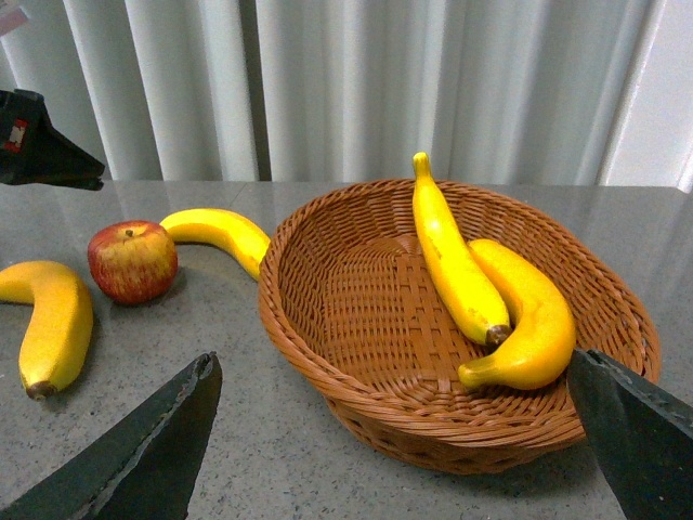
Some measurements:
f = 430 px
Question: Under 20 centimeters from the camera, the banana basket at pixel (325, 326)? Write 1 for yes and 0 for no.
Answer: 0

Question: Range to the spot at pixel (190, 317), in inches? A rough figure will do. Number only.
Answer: 14

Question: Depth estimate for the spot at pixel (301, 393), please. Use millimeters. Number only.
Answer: 295

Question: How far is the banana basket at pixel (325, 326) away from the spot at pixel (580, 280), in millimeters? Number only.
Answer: 197

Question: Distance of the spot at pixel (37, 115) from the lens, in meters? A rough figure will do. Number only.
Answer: 0.29

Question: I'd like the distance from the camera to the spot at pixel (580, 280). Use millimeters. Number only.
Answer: 323

